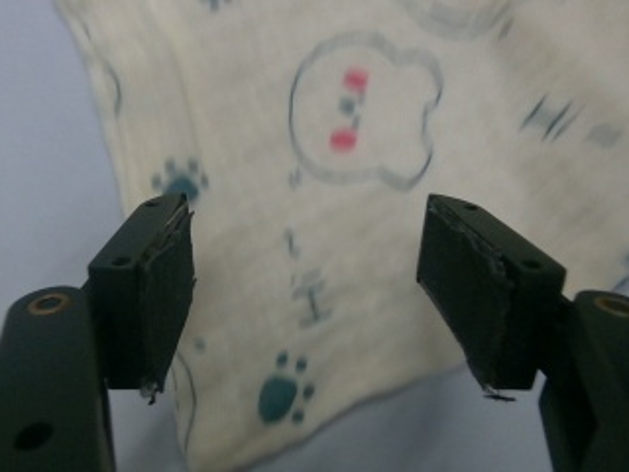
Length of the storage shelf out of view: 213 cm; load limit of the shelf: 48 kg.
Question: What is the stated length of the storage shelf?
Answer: The stated length of the storage shelf is 213 cm.

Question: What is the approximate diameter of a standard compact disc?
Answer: A standard compact disc is approximately 12 centimetres in diameter.

Question: I want to know how far the cloth at pixel (x=372, y=197) is from the camera. Answer in millimetres. Return JSON.
Answer: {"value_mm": 131}

Question: please estimate depth for point (x=561, y=303)
Answer in millimetres. Return JSON.
Answer: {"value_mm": 78}

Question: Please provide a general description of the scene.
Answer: A cream-coloured fabric with printed paw prints and a cartoon animal face lies on a pale, plain surface. Two dark gripper fingers extend into view from the left and right sides. The image is slightly blurred.

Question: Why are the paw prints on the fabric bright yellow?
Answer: The paw prints are not bright yellow; they are a dark teal colour.

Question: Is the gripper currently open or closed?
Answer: The gripper is open.

